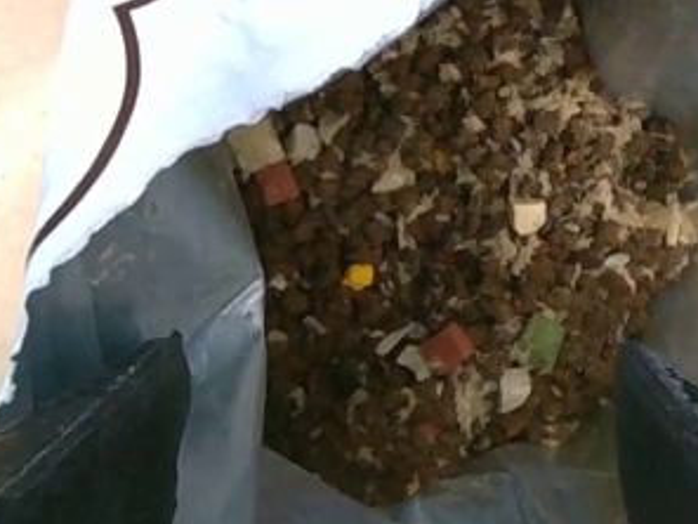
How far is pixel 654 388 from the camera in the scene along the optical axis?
122 millimetres

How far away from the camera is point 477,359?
0.312 metres

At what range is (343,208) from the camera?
0.320 metres

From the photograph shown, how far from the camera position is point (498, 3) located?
0.976 ft

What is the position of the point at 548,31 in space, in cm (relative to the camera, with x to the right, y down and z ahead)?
(6.0, -6.9, 29.5)

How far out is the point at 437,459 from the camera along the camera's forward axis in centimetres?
31.5

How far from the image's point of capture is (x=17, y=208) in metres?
0.431

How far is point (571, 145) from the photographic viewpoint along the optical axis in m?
0.300

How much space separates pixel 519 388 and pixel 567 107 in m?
0.087

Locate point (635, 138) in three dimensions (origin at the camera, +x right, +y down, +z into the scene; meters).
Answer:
(0.086, -0.037, 0.295)

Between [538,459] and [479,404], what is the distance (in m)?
0.025

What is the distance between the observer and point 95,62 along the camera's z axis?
0.122 meters

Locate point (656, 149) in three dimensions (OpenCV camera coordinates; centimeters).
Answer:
(9.2, -3.3, 29.3)

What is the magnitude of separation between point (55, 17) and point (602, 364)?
257 mm

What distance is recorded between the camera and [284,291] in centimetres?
32.2
